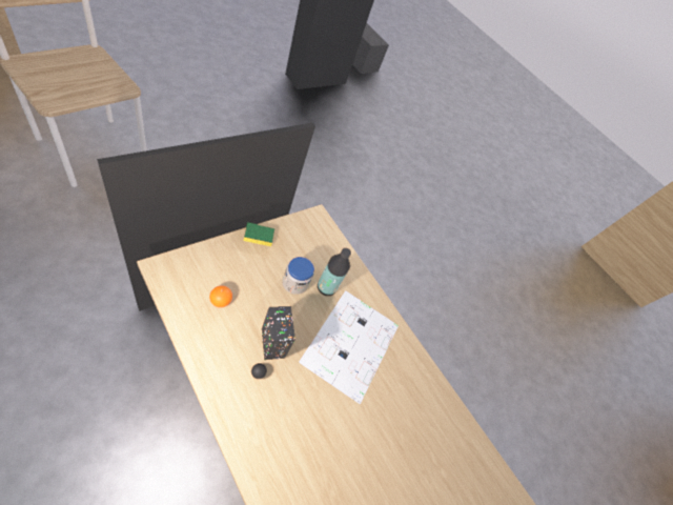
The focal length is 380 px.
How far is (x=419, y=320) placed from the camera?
212.1 centimetres

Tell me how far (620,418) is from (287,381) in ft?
7.013

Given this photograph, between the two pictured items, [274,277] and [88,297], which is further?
[88,297]

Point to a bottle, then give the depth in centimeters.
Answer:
[334,273], 113.7 centimeters

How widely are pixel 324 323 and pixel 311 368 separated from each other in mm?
150

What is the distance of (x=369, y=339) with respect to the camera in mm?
1206

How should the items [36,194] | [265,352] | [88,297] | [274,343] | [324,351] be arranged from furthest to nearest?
[36,194] > [88,297] > [324,351] > [265,352] > [274,343]

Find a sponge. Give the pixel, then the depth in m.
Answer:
(259, 235), 1.272 m

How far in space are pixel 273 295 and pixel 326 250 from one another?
0.265m

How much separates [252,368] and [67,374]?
97.2 centimetres

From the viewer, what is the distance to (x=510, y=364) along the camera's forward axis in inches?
84.03

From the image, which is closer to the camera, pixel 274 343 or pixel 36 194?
pixel 274 343

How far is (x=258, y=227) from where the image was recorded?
4.226 ft

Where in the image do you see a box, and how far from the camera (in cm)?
(278,332), 97.2 cm

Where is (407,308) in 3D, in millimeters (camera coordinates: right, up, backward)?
(400, -317, -2142)

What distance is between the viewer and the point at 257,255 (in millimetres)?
1258

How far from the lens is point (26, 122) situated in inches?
82.41

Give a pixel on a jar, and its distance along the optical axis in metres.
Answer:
(298, 275), 1.144 metres

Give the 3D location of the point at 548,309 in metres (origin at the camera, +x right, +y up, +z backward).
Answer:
(1.372, -0.371, -2.462)

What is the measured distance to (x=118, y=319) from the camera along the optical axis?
166.1 centimetres

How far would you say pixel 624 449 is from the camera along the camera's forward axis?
2.041 m
